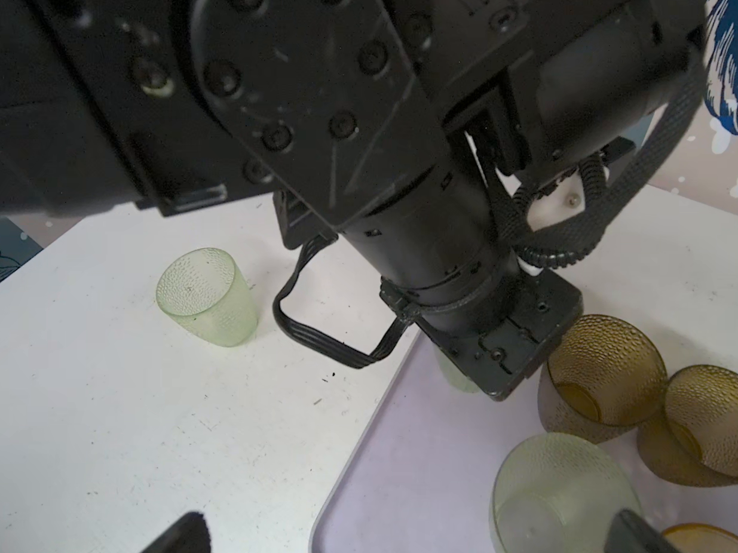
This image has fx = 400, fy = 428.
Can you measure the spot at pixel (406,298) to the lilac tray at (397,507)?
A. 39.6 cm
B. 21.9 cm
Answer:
B. 21.9 cm
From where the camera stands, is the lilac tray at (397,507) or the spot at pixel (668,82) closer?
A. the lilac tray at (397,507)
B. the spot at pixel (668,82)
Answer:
B. the spot at pixel (668,82)
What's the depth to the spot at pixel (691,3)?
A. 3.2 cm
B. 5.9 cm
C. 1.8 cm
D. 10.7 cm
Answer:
D. 10.7 cm
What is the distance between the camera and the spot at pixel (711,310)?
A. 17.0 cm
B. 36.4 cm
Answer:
B. 36.4 cm
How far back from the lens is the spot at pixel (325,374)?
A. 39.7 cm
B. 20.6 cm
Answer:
A. 39.7 cm
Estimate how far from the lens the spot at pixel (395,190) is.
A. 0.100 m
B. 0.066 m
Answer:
A. 0.100 m
